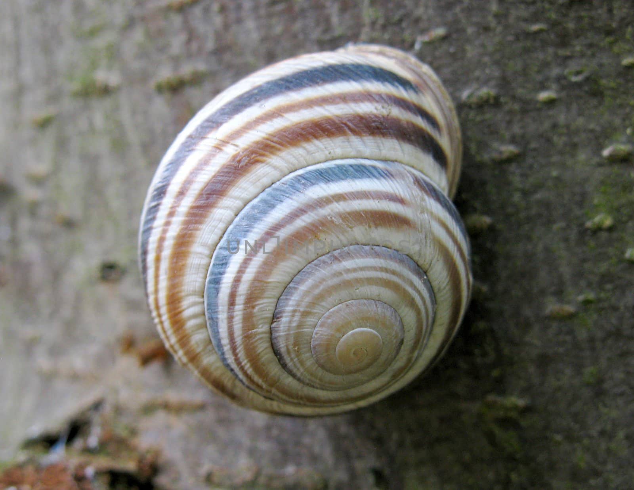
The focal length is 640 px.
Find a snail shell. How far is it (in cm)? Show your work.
Location: (312, 233)
Edges: (246, 405), (380, 47)
Apparent size = √((380 - 246)² + (405 - 47)²) = 382 px
True size ≈ 2.1 cm
Distance from the camera = focal length · true size / apparent size = 640 · 2.1 / 382 = 3.5 cm
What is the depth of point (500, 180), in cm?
4.1
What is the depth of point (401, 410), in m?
0.044
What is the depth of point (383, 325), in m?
0.034
